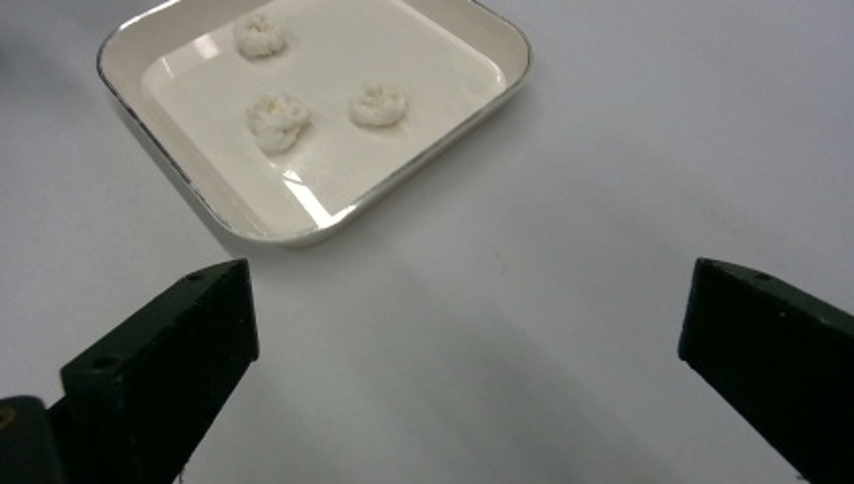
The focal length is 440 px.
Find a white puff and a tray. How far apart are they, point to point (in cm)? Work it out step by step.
White puff: at (377, 101), depth ≈ 18.3 cm
Tray: at (440, 47), depth ≈ 21.3 cm
Difference across the image ≈ 4.5 cm
Depth difference = 21.3 − 18.3 = 3.0 cm
Straight-line distance = √(difference across the image² + depth difference²) = √(4.5² + 3.0²) = 5.4 cm
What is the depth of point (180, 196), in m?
0.174
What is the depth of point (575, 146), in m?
0.187
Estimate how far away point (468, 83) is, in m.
0.200
